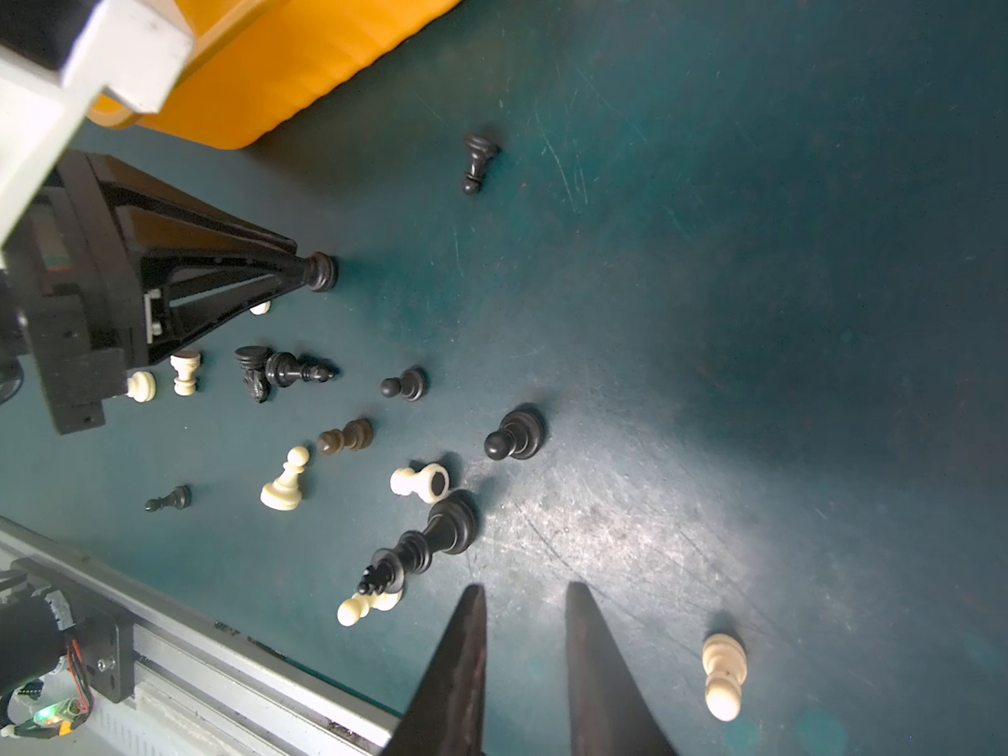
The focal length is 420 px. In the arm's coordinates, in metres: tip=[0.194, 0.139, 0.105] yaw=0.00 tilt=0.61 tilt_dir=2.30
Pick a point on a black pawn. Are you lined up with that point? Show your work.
Black pawn: pixel (515, 442)
Spot straight below the gripper: (610, 491)
Error right in the image ≈ -0.036 m
Error up in the image ≈ 0.021 m
Image right, in the arm's axes = (cos(yaw), sin(yaw)) = (cos(0.00), sin(0.00)) = (1.000, 0.000)
Image up, in the arm's axes = (-sin(yaw), cos(yaw)) = (0.000, 1.000)
Move = error right × image right + error up × image up = -0.036 × (1.000, 0.000) + 0.021 × (0.000, 1.000) = (-0.036, 0.021) m
Target = tip + move = (0.194, 0.139) + (-0.036, 0.021) = (0.158, 0.160) m
Length of the move = √((-0.036)² + 0.021²) = 0.042 m
Lined up (within 0.02 m)? 0.042 ≥ 0.02, so no
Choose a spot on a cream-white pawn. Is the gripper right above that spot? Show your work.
Cream-white pawn: pixel (280, 492)
Spot straight below the gripper: (610, 491)
Error right in the image ≈ -0.191 m
Error up in the image ≈ -0.020 m
Image right, in the arm's axes = (cos(yaw), sin(yaw)) = (cos(0.00), sin(0.00)) = (1.000, 0.000)
Image up, in the arm's axes = (-sin(yaw), cos(yaw)) = (0.000, 1.000)
Move = error right × image right + error up × image up = -0.191 × (1.000, 0.000) + (-0.020) × (0.000, 1.000) = (-0.191, -0.020) m
Target = tip + move = (0.194, 0.139) + (-0.191, -0.020) = (0.003, 0.119) m
Length of the move = √((-0.191)² + (-0.020)²) = 0.192 m
Lined up (within 0.02 m)? 0.192 ≥ 0.02, so no
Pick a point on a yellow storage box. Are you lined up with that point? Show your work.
Yellow storage box: pixel (275, 51)
Spot straight below the gripper: (610, 491)
Error right in the image ≈ -0.142 m
Error up in the image ≈ 0.184 m
Image right, in the arm's axes = (cos(yaw), sin(yaw)) = (cos(0.00), sin(0.00)) = (1.000, 0.000)
Image up, in the arm's axes = (-sin(yaw), cos(yaw)) = (0.000, 1.000)
Move = error right × image right + error up × image up = -0.142 × (1.000, 0.000) + 0.184 × (0.000, 1.000) = (-0.142, 0.184) m
Target = tip + move = (0.194, 0.139) + (-0.142, 0.184) = (0.052, 0.323) m
Length of the move = √((-0.142)² + 0.184²) = 0.232 m
Lined up (within 0.02 m)? 0.232 ≥ 0.02, so no
